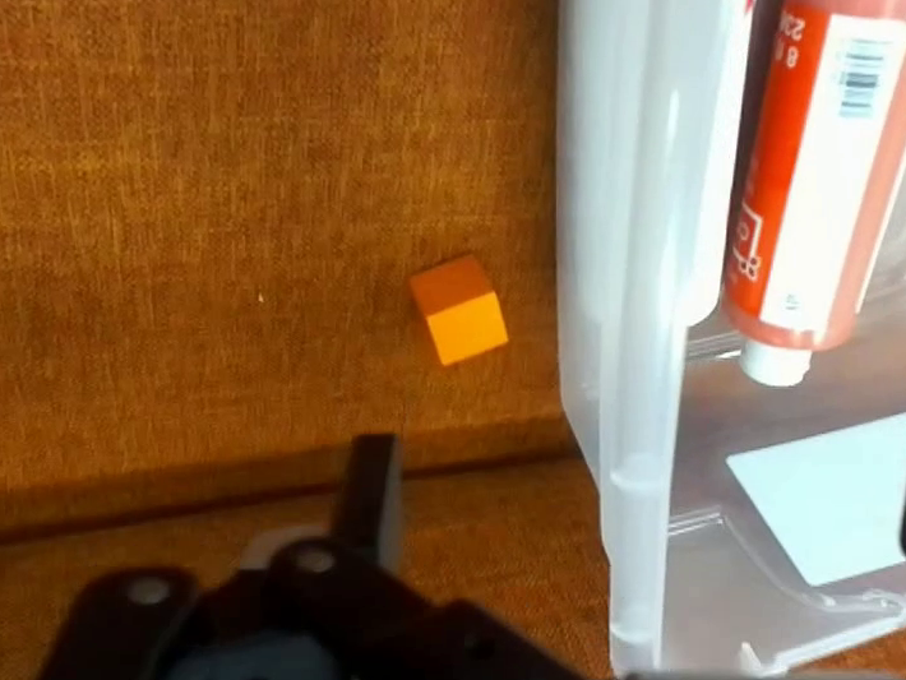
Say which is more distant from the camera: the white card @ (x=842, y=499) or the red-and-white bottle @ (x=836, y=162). white card
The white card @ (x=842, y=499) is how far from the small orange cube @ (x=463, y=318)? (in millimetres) 169
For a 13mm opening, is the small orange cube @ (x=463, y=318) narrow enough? no
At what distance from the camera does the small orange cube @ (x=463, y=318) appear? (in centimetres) 34.6
